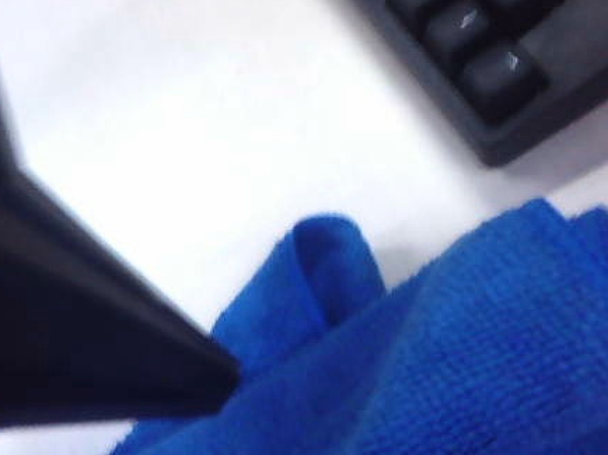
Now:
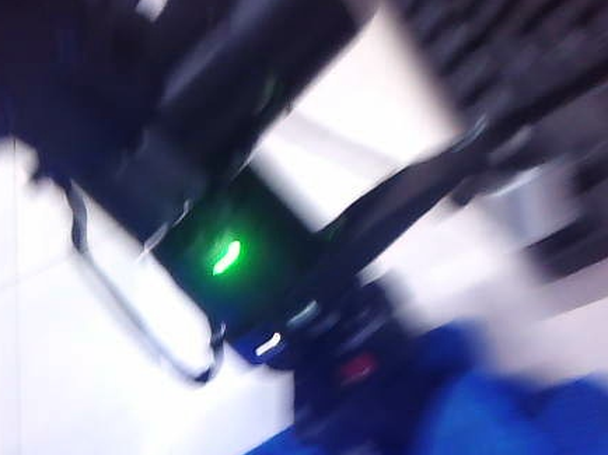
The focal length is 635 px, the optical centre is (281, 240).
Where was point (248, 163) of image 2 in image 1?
moved
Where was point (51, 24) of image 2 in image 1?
moved
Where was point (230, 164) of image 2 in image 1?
moved
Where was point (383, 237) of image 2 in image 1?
moved
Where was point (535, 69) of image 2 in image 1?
out of view
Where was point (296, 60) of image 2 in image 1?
moved
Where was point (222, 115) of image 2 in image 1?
moved
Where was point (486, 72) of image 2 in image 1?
out of view
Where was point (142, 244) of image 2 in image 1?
out of view
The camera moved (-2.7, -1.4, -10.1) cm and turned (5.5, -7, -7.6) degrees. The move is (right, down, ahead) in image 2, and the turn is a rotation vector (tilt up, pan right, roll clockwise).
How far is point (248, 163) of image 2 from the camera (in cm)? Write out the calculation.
In image 1: it moved, so can't triangulate
Depth by eye: about 23.2 cm
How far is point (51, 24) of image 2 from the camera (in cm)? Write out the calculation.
In image 1: it moved, so can't triangulate
Depth by eye: about 16.6 cm
